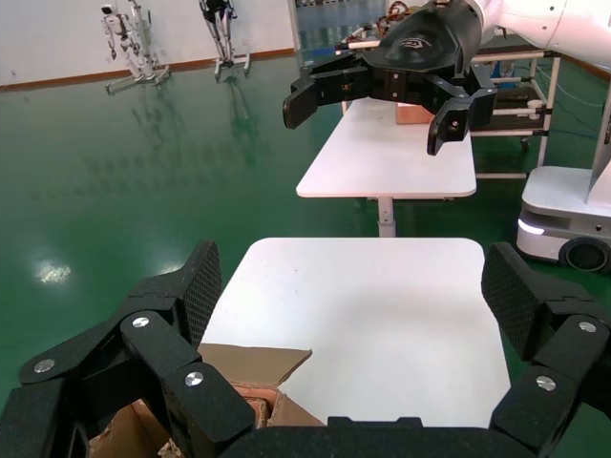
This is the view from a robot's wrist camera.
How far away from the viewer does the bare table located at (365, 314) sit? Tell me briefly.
Somewhere near 2.6 ft.
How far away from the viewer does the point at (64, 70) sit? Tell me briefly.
Somewhere near 14.8 ft.
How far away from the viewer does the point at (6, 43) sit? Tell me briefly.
Somewhere near 14.3 ft.
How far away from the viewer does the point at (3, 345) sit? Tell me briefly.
Somewhere near 5.2 ft.
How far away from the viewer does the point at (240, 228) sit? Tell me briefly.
Somewhere near 6.7 ft.
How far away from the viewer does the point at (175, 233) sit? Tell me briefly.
Somewhere near 6.8 ft.
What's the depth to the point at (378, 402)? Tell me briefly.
Around 2.1 ft.
